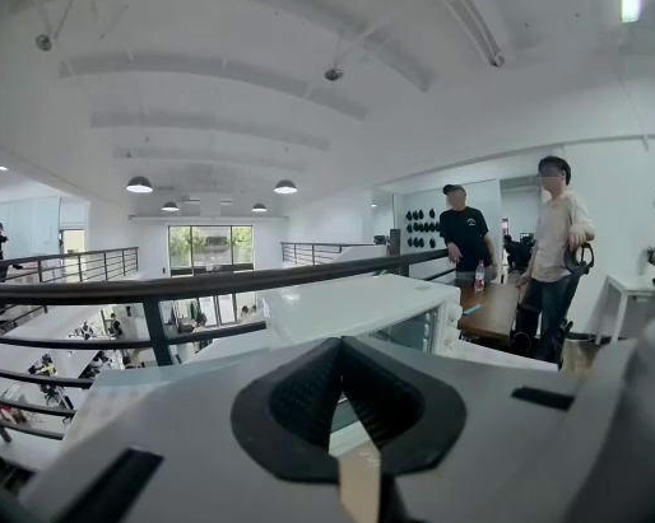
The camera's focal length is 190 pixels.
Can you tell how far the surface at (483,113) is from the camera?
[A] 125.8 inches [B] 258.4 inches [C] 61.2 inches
C
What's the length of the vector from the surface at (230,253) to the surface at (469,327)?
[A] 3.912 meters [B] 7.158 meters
B
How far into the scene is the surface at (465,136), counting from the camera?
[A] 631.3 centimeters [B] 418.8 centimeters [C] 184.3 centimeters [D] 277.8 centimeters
C
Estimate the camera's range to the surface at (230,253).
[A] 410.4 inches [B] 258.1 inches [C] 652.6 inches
B
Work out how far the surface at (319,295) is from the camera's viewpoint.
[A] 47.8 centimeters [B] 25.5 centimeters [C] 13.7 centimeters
A
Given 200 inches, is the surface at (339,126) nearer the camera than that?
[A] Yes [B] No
A
